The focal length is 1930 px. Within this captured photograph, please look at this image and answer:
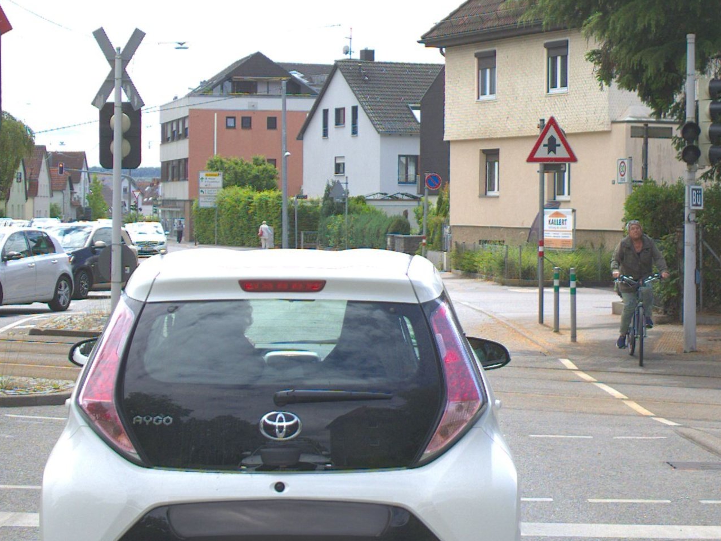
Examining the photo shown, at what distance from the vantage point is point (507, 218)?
183 feet

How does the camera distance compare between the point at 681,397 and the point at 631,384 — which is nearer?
the point at 681,397

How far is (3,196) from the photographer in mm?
74992

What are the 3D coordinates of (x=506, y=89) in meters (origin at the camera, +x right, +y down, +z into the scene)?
(4.21, -5.18, 55.68)

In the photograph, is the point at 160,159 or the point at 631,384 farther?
the point at 160,159

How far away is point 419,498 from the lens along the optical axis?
20.1 ft

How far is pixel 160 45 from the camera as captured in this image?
29.3m

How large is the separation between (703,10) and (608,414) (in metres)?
9.61

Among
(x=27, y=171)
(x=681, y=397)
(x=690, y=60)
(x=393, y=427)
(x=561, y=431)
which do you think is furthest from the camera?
(x=27, y=171)

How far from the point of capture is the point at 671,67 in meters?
25.6

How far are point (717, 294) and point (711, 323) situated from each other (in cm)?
377

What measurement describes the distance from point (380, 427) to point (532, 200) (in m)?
48.7

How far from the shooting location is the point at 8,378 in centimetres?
1882

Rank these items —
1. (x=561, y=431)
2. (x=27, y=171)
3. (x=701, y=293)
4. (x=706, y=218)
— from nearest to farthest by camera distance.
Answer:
(x=561, y=431), (x=701, y=293), (x=706, y=218), (x=27, y=171)

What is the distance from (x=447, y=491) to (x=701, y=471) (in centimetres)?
744

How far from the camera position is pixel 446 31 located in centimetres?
5785

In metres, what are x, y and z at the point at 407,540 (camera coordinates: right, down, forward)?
(0.15, 0.85, 6.14)

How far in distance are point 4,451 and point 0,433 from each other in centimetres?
117

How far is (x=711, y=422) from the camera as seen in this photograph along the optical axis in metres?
17.5

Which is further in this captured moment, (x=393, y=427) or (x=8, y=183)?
(x=8, y=183)

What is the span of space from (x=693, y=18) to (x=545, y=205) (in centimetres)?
2583

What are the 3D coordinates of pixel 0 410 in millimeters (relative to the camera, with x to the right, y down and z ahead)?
(-3033, 1171, 16252)

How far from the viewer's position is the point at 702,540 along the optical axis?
10062 mm
